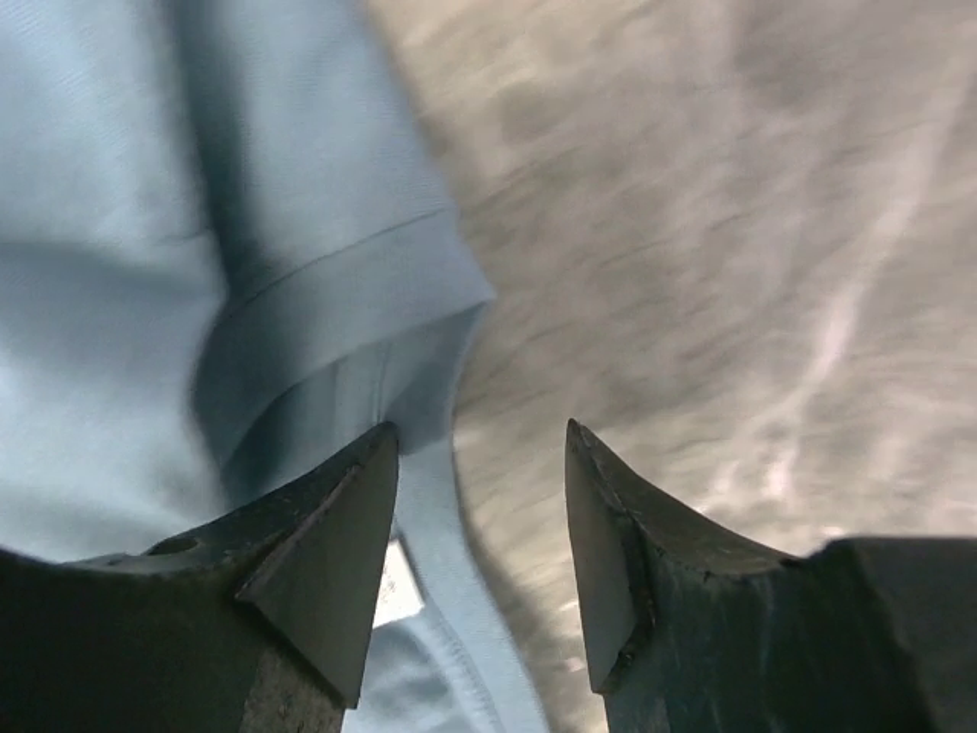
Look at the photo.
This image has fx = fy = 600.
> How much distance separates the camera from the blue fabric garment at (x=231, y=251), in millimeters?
127 mm.
